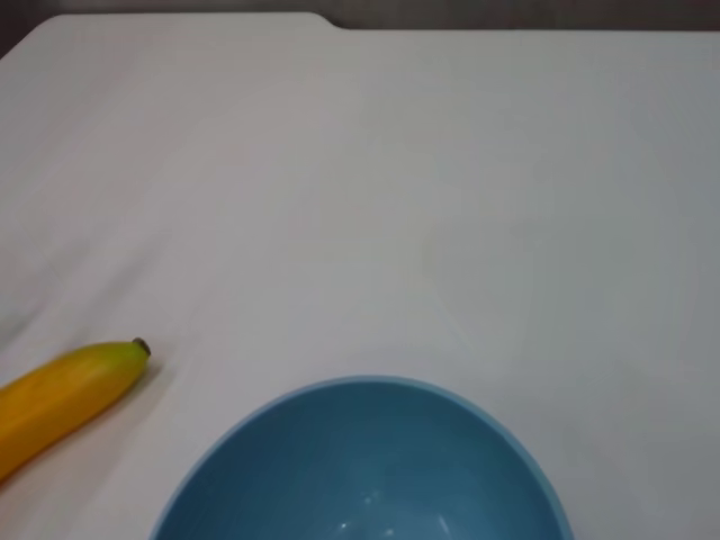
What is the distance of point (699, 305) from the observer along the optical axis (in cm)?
36.6

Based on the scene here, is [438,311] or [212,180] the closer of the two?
[438,311]

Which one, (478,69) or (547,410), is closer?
(547,410)

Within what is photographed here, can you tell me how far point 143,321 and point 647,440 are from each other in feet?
1.071

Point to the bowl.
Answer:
(360, 474)

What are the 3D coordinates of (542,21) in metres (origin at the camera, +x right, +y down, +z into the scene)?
(0.151, -0.215, 0.591)

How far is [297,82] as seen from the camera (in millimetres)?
597

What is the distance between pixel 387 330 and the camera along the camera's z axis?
40.2 centimetres

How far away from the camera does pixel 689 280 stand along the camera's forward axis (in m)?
0.377

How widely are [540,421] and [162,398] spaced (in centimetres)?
22.8

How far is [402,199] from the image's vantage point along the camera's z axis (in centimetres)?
46.7

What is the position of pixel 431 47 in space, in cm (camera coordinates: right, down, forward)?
(5.3, -18.6, 56.8)

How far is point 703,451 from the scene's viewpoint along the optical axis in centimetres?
32.3

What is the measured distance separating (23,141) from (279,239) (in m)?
0.349

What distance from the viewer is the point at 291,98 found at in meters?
0.586

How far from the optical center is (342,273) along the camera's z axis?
44.2cm

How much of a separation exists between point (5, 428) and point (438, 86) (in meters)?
0.379
